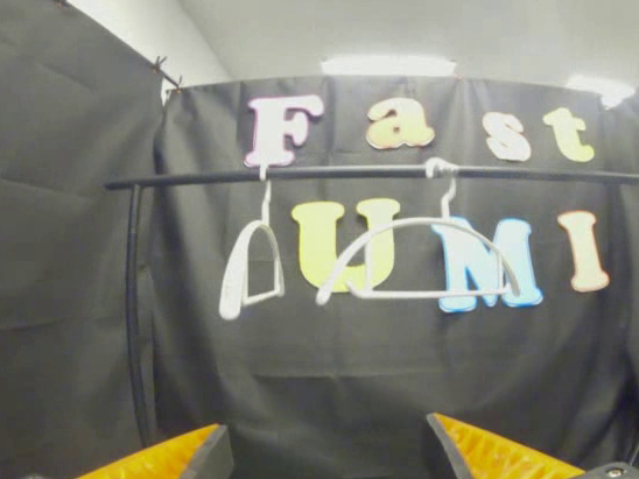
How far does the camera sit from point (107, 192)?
1.06 m

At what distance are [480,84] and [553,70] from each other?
1848mm

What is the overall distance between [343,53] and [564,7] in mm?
1833

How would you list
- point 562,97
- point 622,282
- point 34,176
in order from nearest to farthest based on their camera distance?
point 34,176
point 622,282
point 562,97

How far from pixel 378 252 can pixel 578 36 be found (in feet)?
8.11

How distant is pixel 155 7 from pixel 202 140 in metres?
1.35

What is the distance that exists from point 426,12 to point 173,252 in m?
2.43

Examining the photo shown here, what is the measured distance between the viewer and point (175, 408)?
1.01 m

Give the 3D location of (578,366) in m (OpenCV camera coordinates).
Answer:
(0.837, 0.465, 0.923)

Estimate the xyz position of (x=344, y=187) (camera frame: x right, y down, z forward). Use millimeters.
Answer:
(81, -191, 1181)

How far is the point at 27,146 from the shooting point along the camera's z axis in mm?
747

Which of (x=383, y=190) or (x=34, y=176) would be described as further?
(x=383, y=190)

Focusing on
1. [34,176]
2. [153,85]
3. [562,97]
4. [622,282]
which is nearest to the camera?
[34,176]

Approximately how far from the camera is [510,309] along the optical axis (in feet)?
3.15

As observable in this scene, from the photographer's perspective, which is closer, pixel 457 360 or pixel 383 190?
pixel 457 360

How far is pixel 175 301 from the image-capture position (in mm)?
1112

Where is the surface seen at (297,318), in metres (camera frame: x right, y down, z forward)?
(-0.061, 0.255, 1.033)

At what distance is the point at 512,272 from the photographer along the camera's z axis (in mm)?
480

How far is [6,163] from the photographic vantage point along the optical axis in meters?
0.68

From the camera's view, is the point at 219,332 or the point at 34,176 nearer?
the point at 34,176

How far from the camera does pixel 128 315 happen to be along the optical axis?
1.699 ft

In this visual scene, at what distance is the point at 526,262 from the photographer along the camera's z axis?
1030 millimetres

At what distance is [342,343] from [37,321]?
2.757 ft
